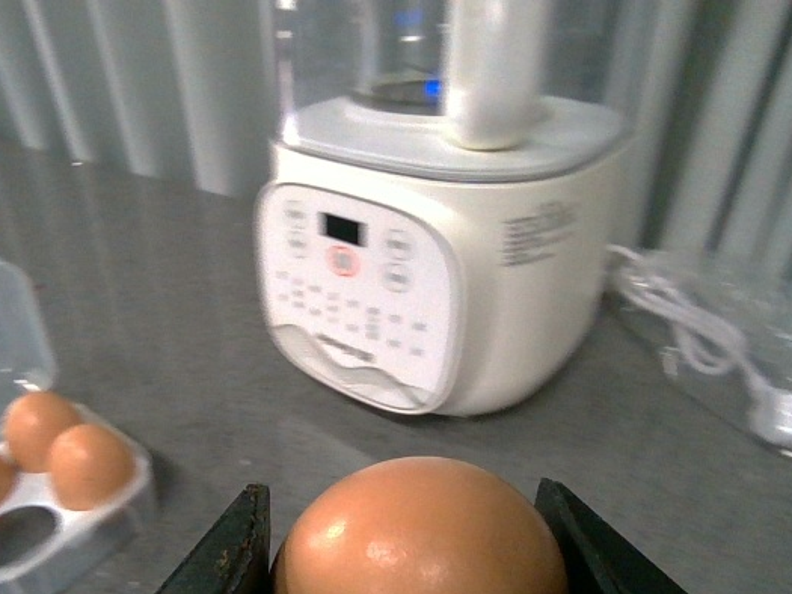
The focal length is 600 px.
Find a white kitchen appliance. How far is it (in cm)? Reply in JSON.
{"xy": [436, 207], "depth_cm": 29.8}
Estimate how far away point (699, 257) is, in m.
0.479
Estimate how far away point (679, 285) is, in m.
0.478
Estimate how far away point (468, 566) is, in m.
0.076
